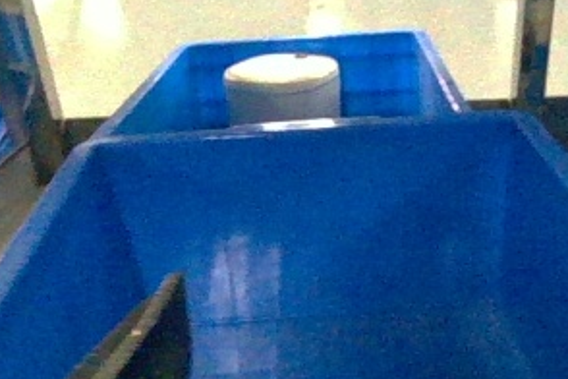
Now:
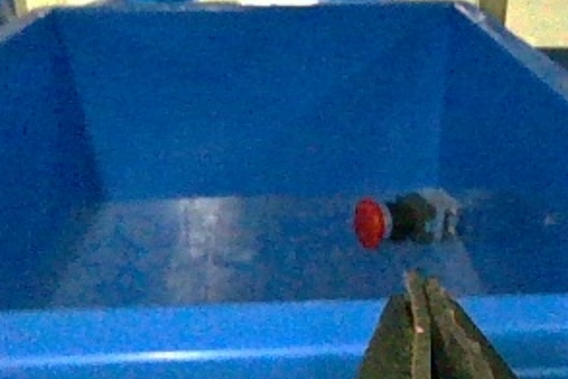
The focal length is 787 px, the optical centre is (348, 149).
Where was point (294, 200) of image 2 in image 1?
[353, 321]
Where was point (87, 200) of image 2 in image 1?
hidden
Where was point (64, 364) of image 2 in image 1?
out of view
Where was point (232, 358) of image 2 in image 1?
out of view
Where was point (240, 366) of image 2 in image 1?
out of view
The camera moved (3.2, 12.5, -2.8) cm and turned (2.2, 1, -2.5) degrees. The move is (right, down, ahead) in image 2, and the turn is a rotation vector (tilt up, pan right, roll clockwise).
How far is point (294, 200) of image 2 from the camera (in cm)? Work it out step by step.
Same point in image 1: (353, 321)
Lens distortion: small
With the camera's turn undone = (353, 321) rotated by (-2.2, -1, 2.5) degrees = (331, 353)
Shift in y = 353 - 200 = 153 px
Pixels from centre = 353 - 149 = 204 px
Depth = (focal length * move down - pixels from centre * move ahead) / shift = (787 * 12.5 - 204 * (-2.8)) / 153 = (9837.5 - (-571.2)) / 153 = 10408.7 / 153 = 68.0 cm
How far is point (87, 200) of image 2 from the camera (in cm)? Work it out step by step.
Same point in image 1: hidden, so can't triangulate
Depth ≈ 66.1 cm
